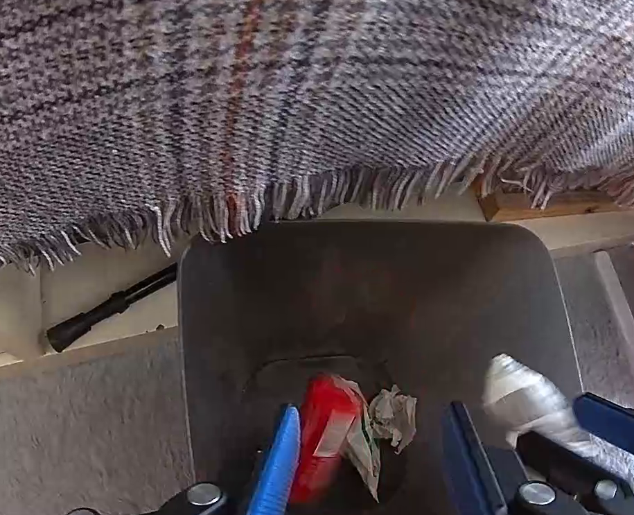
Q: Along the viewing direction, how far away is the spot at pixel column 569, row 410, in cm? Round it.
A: 15 cm
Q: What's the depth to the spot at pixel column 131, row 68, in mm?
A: 88 mm
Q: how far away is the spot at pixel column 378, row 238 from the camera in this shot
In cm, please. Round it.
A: 19 cm
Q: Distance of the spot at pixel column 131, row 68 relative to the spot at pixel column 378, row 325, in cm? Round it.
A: 14 cm
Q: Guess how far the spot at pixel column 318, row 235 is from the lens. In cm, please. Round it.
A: 19 cm
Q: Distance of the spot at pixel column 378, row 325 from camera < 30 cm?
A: Yes
